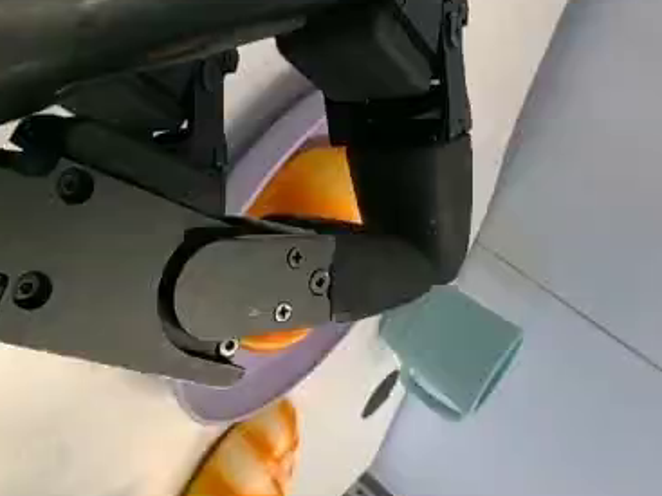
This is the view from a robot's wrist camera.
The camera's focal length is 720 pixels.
Relative to the camera, pixel (x=630, y=469) sits at a depth of 63 cm.
The picture puts pixel (x=118, y=460) at a depth of 35 cm.
The range offset of pixel (x=504, y=73) beyond pixel (x=276, y=71) is 19 cm.
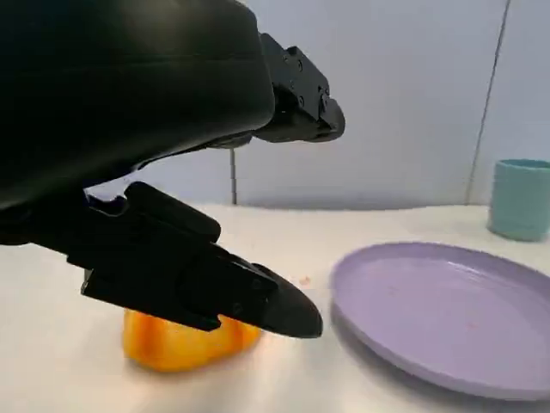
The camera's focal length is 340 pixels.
Relative to the camera, pixel (x=389, y=221) sits at a depth of 48 cm.
The picture puts pixel (x=350, y=133) at a depth of 52 cm.
The range offset of pixel (x=24, y=283) beyond pixel (x=371, y=361) is 9 cm.
